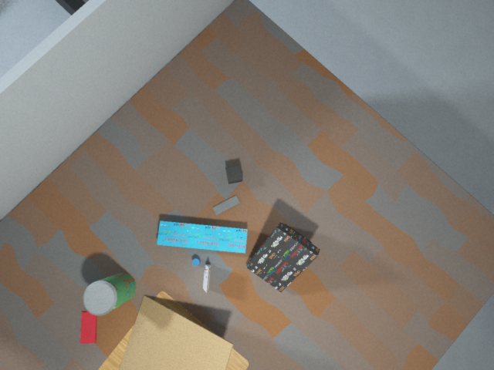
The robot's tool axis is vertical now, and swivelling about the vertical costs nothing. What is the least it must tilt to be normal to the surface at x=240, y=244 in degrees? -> 0
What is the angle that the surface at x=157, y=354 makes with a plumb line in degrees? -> 59
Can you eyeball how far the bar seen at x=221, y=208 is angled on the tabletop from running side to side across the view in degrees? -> 28
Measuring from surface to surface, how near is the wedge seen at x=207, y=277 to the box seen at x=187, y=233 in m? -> 0.04
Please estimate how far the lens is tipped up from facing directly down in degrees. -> 8
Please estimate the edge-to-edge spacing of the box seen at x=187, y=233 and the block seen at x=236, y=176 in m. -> 0.10
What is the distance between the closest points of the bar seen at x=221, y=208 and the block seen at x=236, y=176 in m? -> 0.03
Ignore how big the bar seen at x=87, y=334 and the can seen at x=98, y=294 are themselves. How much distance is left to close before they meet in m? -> 0.04
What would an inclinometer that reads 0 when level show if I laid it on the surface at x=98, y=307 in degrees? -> 0
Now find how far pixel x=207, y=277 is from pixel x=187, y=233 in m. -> 0.11
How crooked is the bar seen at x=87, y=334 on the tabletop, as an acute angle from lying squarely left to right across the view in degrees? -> 88
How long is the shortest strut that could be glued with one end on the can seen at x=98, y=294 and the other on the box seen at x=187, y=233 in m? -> 0.10
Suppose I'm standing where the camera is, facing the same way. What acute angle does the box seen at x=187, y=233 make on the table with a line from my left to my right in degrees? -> 5
